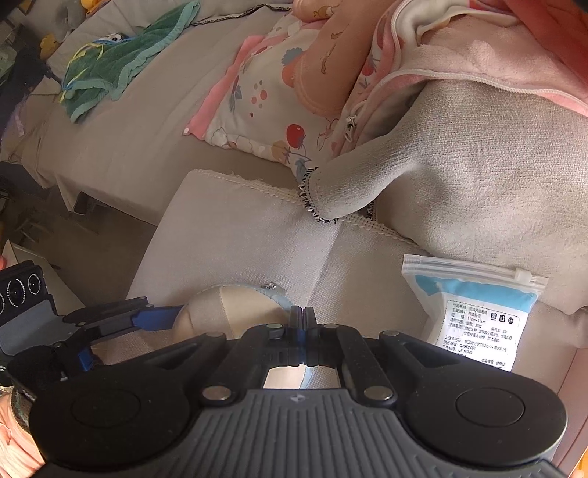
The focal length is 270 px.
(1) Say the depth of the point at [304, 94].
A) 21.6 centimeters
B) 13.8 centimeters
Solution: A)
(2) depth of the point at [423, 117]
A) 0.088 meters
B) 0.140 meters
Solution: A)
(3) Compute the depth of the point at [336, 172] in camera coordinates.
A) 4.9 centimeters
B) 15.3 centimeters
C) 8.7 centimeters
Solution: B)
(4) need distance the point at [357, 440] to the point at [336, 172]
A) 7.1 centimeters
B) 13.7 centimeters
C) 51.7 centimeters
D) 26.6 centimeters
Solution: B)
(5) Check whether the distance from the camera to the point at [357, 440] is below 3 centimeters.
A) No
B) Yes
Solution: A)
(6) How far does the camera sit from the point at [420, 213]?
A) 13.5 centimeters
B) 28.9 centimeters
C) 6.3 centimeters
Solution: A)
